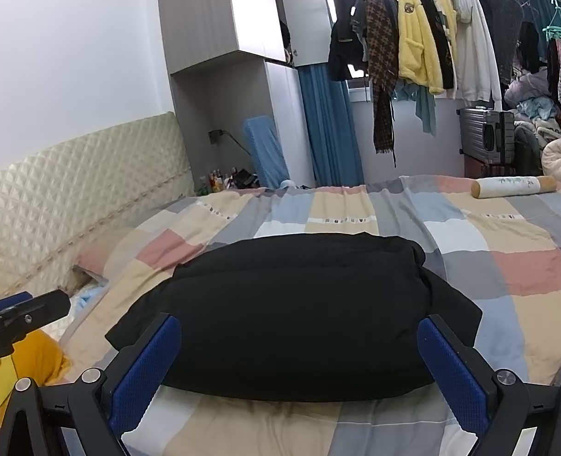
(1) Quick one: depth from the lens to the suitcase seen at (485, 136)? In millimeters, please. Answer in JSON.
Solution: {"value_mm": 1506}
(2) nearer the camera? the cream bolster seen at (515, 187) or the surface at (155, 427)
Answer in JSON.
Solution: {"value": "surface at (155, 427)"}
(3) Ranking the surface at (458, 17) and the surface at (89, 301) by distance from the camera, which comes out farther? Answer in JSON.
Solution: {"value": "surface at (458, 17)"}
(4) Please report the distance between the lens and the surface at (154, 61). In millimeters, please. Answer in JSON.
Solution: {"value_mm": 1311}
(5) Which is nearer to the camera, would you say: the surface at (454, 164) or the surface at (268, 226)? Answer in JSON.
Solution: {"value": "surface at (268, 226)"}
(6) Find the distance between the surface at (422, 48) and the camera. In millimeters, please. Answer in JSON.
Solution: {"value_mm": 1087}
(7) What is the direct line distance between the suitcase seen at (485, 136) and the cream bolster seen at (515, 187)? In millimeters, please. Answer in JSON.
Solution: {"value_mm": 1043}
